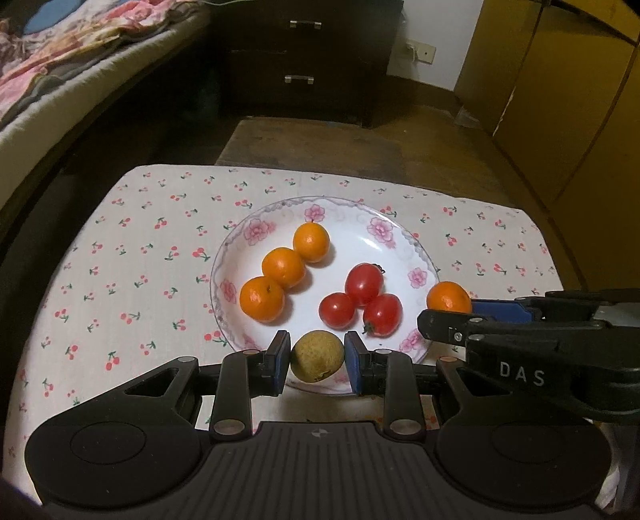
the small tan fruit located at column 319, row 353 depth (from camera) (cm):
14.7
object width the small tan fruit located at column 319, row 353 (cm):
3.0
the white floral plate located at column 363, row 235 distance from the cherry-print cloth located at column 127, row 302 (cm):
23.2
